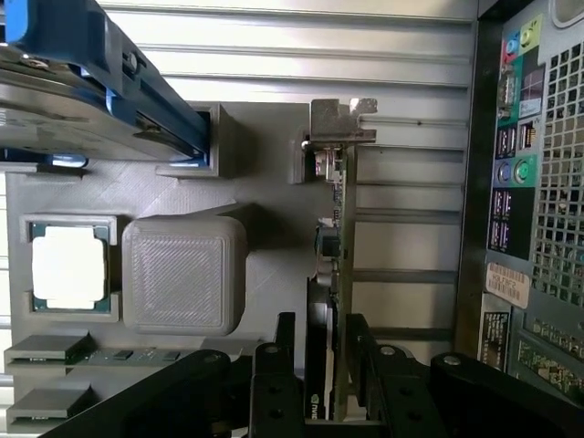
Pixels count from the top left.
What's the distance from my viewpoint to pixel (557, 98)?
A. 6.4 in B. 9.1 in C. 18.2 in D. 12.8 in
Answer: A
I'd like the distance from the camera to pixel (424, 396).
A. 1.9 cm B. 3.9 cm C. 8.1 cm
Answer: C
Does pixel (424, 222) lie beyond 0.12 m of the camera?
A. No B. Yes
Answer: B
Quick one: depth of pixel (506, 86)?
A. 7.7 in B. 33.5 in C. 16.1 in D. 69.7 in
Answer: A
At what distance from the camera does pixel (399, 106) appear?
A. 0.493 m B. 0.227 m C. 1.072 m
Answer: B
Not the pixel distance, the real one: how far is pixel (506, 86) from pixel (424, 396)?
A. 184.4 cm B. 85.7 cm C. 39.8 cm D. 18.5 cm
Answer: D
